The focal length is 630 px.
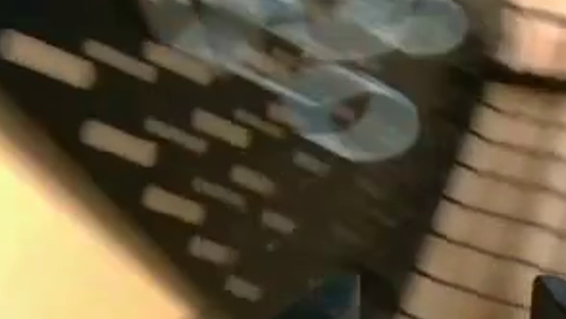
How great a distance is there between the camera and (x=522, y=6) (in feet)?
1.58

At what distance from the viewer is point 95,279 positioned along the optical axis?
1.481 ft

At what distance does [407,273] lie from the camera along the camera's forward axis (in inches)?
14.09

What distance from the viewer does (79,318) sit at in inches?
17.24

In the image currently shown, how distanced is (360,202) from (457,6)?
0.12m

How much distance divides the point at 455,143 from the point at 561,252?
0.09m

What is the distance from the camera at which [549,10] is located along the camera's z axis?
18.54 inches

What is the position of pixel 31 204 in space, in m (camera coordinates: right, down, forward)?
(-0.188, 0.036, 0.513)

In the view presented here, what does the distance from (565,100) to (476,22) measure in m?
0.11

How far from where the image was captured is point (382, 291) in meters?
0.33

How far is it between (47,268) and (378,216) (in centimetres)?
27.8

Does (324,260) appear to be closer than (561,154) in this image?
Yes

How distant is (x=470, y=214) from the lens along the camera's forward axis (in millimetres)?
387

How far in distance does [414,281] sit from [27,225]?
0.30 metres

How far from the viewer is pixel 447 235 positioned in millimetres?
383

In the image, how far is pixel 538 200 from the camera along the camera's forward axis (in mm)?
380

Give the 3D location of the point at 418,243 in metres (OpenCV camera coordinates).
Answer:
(0.081, 0.050, 0.363)

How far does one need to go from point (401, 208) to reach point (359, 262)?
1.86 inches

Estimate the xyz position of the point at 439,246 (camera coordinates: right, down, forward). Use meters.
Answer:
(0.099, 0.055, 0.381)
